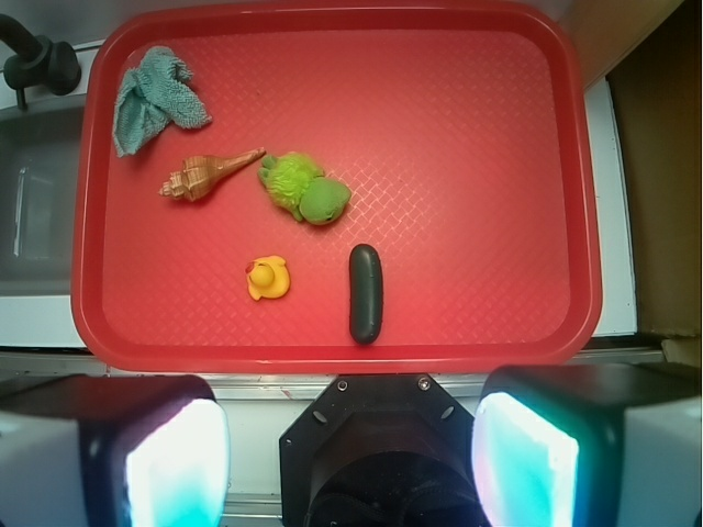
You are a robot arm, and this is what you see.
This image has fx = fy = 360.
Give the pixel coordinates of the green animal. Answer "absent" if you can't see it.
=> (304, 188)
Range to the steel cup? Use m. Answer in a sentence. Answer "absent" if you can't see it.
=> absent
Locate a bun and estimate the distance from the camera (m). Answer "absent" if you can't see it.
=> absent
